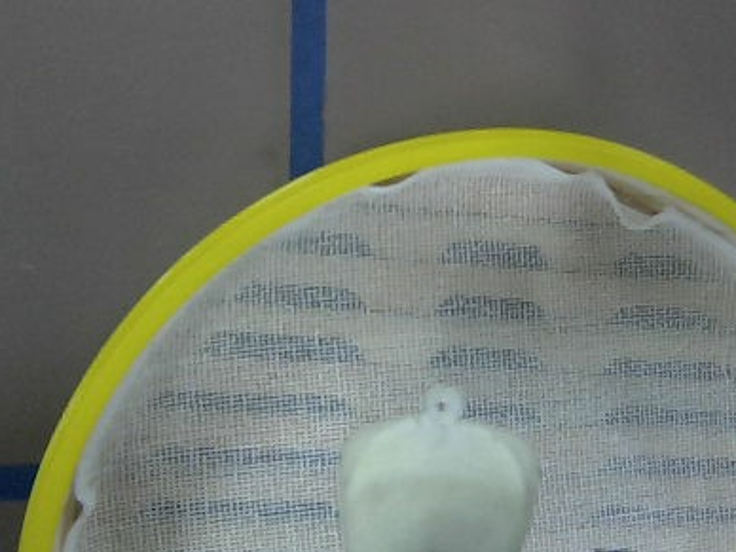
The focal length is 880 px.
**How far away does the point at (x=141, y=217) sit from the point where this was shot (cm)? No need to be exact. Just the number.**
25

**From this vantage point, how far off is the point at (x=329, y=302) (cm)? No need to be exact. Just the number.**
24

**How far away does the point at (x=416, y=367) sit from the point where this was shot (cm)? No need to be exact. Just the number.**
24

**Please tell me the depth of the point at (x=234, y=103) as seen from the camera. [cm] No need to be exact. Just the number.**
25

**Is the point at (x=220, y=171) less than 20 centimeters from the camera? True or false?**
False

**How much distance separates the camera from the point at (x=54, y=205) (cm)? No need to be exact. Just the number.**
25

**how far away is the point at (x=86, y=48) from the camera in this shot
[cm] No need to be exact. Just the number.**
25

